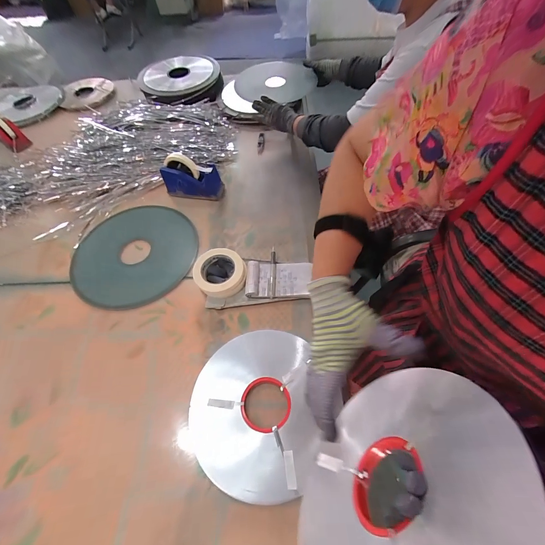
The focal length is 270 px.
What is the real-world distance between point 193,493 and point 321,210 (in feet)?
1.637

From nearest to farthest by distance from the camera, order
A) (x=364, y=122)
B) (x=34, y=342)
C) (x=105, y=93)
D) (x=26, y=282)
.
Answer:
1. (x=364, y=122)
2. (x=34, y=342)
3. (x=26, y=282)
4. (x=105, y=93)

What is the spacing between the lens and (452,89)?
0.621 feet

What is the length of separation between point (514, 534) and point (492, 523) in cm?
1.4

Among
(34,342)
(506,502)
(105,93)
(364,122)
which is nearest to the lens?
(506,502)

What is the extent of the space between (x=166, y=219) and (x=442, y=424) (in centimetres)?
72.7

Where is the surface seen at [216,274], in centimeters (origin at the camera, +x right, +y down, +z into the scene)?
(-13.2, 0.5, 63.1)

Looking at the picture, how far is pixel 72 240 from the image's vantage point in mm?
708

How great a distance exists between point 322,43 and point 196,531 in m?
2.994

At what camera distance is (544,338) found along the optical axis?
0.607 ft

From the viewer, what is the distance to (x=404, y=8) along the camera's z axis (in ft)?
1.914

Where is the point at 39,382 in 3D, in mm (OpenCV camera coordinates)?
(-472, 224, 540)

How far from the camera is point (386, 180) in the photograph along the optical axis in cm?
25.6

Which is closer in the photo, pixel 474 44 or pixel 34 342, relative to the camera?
pixel 474 44

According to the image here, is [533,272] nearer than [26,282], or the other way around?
[533,272]

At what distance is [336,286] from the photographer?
1.020 ft

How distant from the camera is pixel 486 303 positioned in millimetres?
210

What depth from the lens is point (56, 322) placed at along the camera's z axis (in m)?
0.604

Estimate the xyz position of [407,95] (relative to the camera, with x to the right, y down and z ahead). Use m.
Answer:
(0.121, -0.158, 0.239)

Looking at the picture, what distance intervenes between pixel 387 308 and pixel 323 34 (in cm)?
261.8

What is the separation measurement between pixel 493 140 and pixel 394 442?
309 mm

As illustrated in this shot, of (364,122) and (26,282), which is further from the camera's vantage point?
(26,282)

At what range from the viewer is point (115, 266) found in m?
0.687
